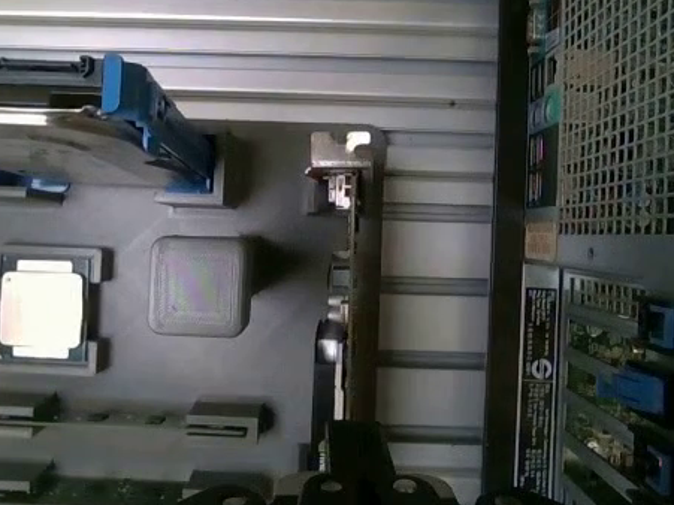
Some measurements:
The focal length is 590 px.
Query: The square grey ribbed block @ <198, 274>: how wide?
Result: 2.8 cm.
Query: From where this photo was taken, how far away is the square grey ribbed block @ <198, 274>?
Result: 17.2 cm.
